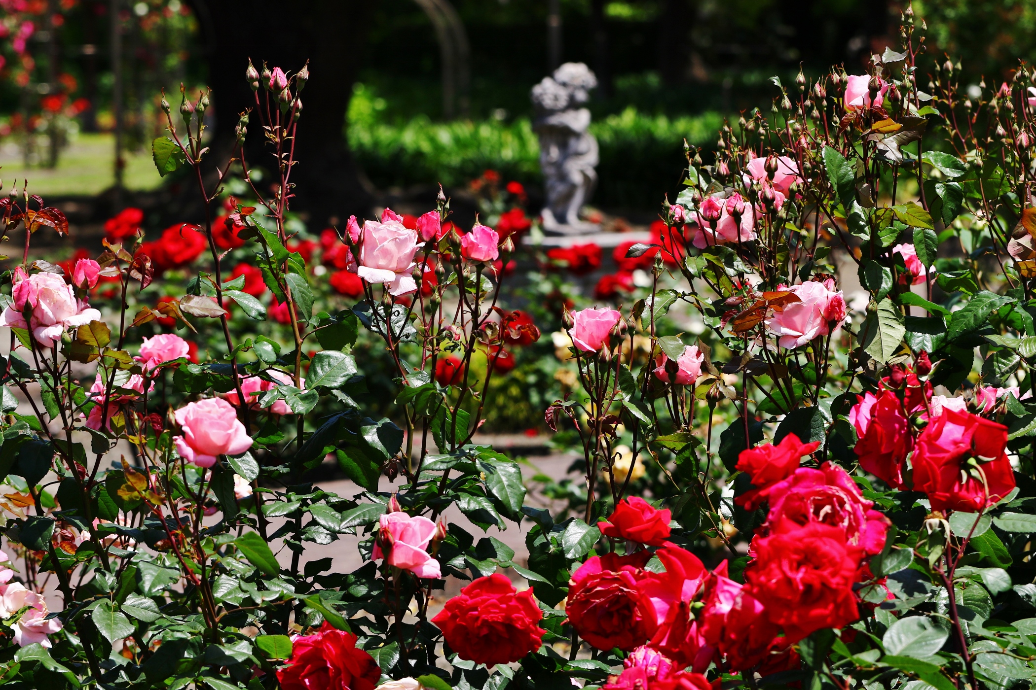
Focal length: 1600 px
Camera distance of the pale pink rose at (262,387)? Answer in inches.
It's about 66.4 inches away.

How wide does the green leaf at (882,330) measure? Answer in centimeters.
4.4 centimeters wide.

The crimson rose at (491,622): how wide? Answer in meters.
Probably around 0.099 meters.

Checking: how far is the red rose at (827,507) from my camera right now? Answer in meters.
Close to 1.252 meters.

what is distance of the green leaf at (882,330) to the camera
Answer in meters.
Estimated at 1.536 meters.

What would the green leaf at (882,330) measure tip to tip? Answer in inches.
Estimated 2.5 inches.

